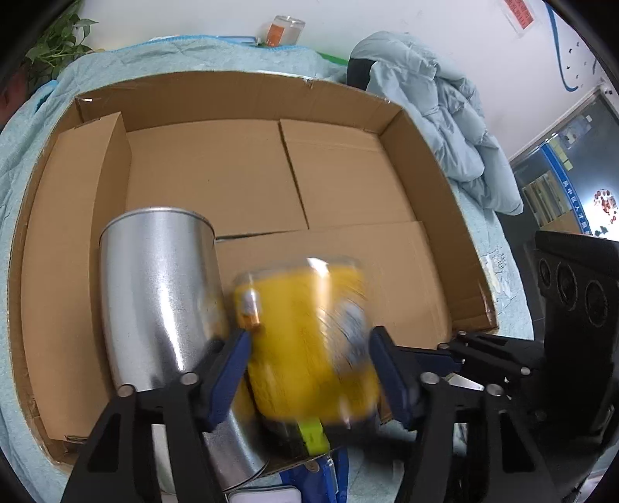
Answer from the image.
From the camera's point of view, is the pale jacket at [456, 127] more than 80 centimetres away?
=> no
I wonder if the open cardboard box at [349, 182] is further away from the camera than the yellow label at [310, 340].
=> yes
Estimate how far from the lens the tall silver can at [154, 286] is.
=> around 10.8 centimetres
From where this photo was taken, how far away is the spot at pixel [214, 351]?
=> around 12.1 centimetres
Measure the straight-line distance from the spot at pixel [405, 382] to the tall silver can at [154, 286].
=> around 12.7 centimetres
